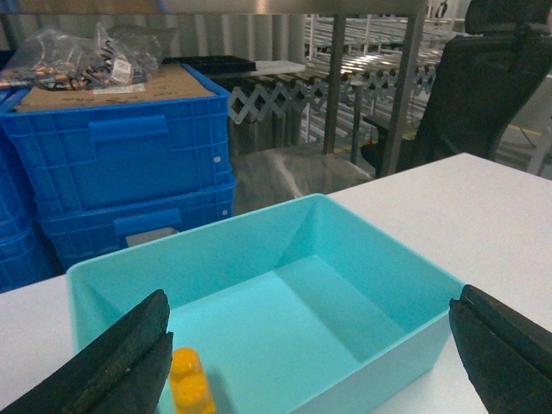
I'm the arm. In my wrist camera, how far is the yellow two-stud brick @ (x=192, y=388) above or below where I'm pointing, in cm? Reply in plain English.
Answer: Relative to where the jaws point in the wrist view, the yellow two-stud brick @ (x=192, y=388) is 18.7 cm down.
left or right to line up w/ the yellow two-stud brick @ (x=192, y=388)? Reply in plain English.
Answer: To center on the yellow two-stud brick @ (x=192, y=388), the arm must translate left.
How far off is the yellow two-stud brick @ (x=192, y=388) from whoever took this picture, in cm? Reply in plain English.
Answer: By my estimate, the yellow two-stud brick @ (x=192, y=388) is 27.5 cm from the camera.
Report fingertip-to-blue box @ (x=199, y=237) range. Give it in cm. Reply in plain English.
Answer: The blue box @ (x=199, y=237) is located 32.6 cm from the end effector's fingertips.
